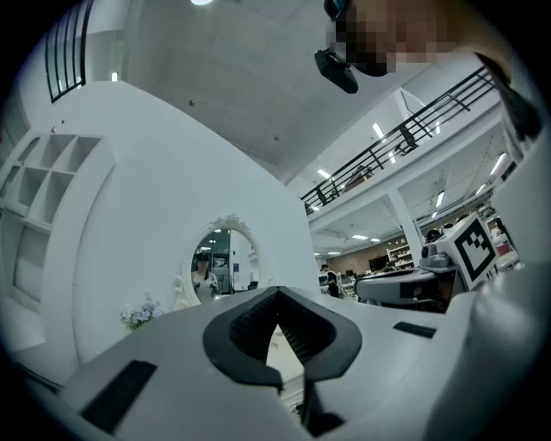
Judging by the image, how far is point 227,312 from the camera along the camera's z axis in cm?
6.4

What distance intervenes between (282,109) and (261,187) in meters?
3.52

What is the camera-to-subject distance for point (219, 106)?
2.89 metres

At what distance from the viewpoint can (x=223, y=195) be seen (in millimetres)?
961

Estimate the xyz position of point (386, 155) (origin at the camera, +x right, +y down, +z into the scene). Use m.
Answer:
(2.808, -1.697, 2.504)

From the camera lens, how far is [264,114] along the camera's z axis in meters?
3.26

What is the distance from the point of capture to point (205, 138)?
109.7cm

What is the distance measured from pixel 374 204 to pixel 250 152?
4288 mm

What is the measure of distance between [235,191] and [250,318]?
42.31 inches

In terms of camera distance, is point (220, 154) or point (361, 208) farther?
point (361, 208)

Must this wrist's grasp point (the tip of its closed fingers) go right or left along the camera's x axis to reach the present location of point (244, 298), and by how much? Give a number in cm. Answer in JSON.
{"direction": "left", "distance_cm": 3.1}

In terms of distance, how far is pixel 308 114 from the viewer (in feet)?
10.51

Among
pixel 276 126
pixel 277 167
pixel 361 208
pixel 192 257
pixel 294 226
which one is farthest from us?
pixel 277 167

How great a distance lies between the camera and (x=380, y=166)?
2.36 meters

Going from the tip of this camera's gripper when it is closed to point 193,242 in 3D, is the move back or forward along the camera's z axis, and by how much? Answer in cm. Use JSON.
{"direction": "forward", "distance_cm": 58.3}

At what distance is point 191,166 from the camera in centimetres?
89.0

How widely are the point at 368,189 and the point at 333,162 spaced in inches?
103.26

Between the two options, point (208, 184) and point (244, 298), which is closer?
point (244, 298)

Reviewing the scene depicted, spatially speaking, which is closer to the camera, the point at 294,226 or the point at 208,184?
the point at 208,184

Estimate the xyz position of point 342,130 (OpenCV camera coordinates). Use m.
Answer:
(2.174, -3.005, 3.472)

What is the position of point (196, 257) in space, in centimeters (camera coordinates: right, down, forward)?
(-48.7, 21.7, 71.4)

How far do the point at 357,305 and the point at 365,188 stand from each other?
3.24 meters

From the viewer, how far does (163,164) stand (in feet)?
2.47

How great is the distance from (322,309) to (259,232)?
3.123 feet

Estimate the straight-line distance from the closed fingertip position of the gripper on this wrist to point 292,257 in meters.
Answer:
1.02

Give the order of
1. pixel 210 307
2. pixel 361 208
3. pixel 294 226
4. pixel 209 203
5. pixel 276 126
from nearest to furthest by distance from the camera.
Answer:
pixel 210 307, pixel 209 203, pixel 294 226, pixel 361 208, pixel 276 126

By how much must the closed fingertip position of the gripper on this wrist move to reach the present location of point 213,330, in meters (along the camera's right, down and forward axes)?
(-0.037, -0.002, -0.063)
